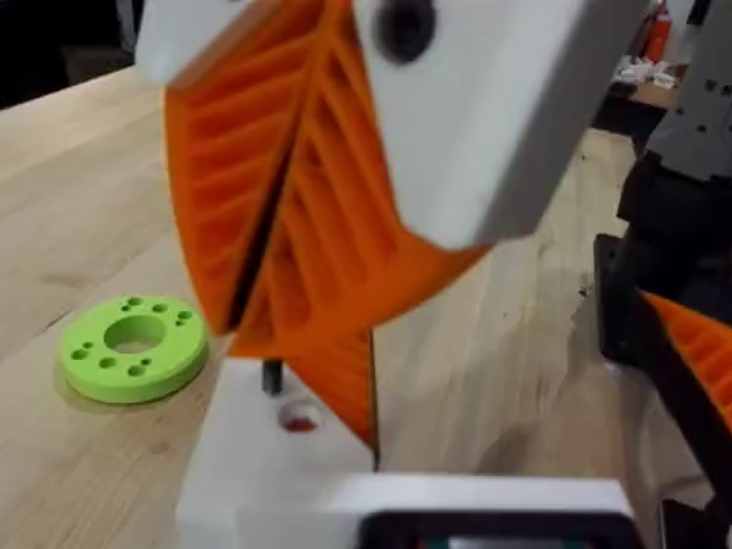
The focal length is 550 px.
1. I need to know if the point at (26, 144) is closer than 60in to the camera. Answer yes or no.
yes
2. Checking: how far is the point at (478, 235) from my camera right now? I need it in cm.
It's roughly 9.6cm from the lens.
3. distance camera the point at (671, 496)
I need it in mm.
Approximately 336mm.
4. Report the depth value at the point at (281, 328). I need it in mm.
130mm or so.
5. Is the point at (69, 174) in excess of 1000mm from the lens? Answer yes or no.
no
